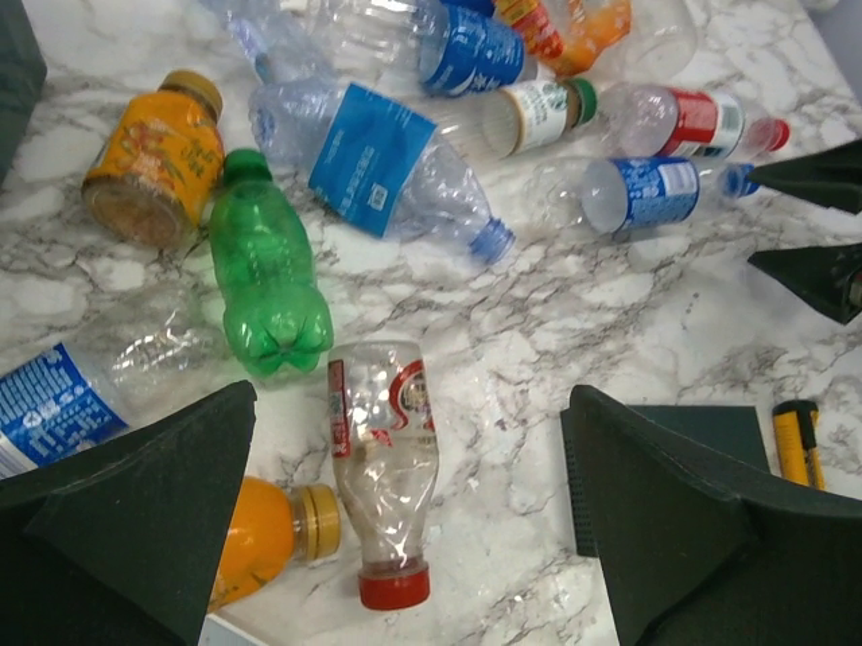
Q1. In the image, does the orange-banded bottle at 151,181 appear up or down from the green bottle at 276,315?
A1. up

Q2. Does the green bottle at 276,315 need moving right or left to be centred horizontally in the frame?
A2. right

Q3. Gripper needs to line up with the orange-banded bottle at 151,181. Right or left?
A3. left

